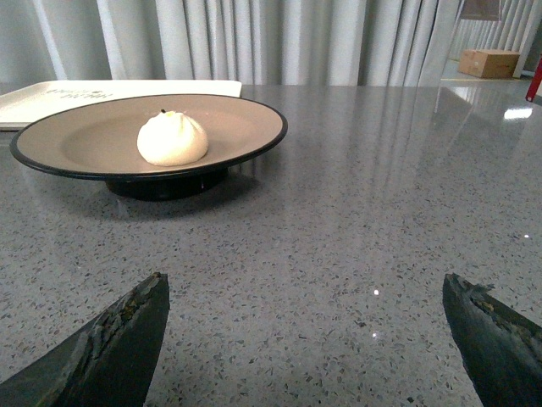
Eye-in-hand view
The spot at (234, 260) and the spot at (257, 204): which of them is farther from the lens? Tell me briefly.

The spot at (257, 204) is more distant.

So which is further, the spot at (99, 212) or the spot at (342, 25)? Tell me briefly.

The spot at (342, 25) is farther.

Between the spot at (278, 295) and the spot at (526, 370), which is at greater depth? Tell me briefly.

Looks like the spot at (278, 295).

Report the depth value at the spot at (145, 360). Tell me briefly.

Depth: 3 in.

